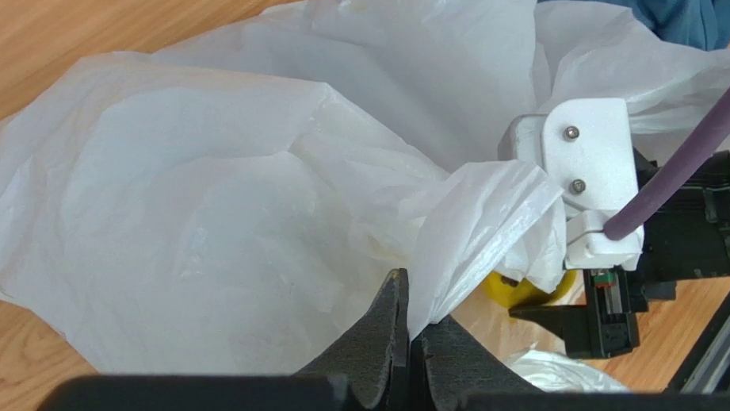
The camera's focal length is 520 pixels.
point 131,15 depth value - 0.31 m
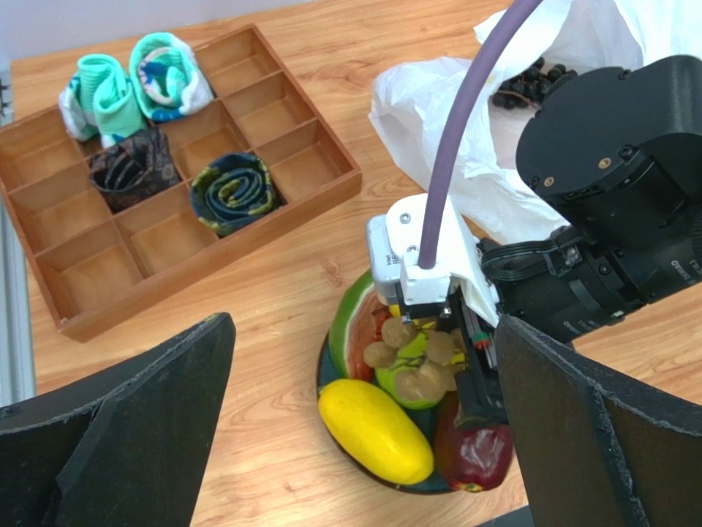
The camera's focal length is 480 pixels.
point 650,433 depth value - 0.07 m
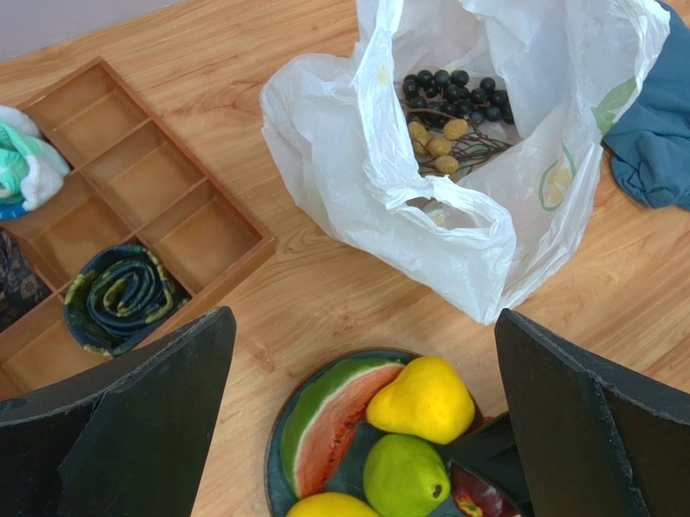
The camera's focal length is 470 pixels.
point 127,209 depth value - 0.49 m
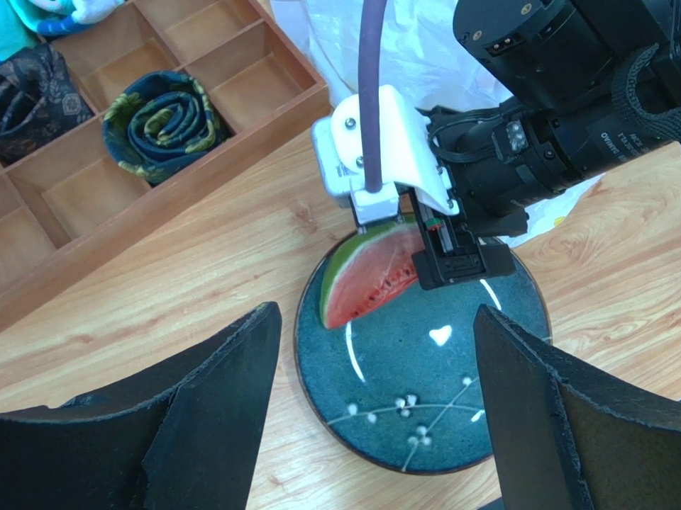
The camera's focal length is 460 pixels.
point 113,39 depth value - 0.45 m
